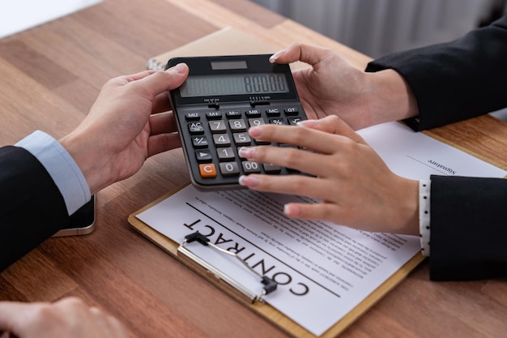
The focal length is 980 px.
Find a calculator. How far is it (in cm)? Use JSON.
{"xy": [230, 114], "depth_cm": 116.4}
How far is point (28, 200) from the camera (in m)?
1.071
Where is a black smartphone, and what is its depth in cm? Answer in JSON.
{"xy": [80, 220], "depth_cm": 112.2}
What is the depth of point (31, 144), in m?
1.106
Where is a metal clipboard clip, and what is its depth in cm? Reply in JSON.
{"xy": [221, 275], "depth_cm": 104.4}
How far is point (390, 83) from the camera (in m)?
1.309
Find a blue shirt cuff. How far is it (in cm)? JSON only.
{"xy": [59, 169], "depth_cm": 109.8}
